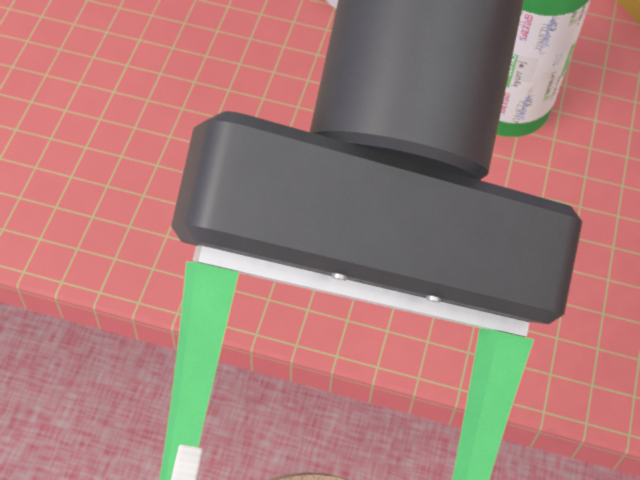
Please identify which of the spot at pixel (522, 79) and the spot at pixel (394, 294) is nearest the camera.
1) the spot at pixel (394, 294)
2) the spot at pixel (522, 79)
1

Order the spot at pixel (506, 225) and the spot at pixel (631, 341) by distance to the camera: which is closest?
1) the spot at pixel (506, 225)
2) the spot at pixel (631, 341)
1

Of the spot at pixel (357, 128) and the spot at pixel (260, 283), which sits deeper in the scene?
1) the spot at pixel (357, 128)
2) the spot at pixel (260, 283)
2

How far from the camera would you say the spot at pixel (47, 92) is?
1) 69.3 cm
2) 143.7 cm
3) 298.0 cm
4) 33.4 cm
1

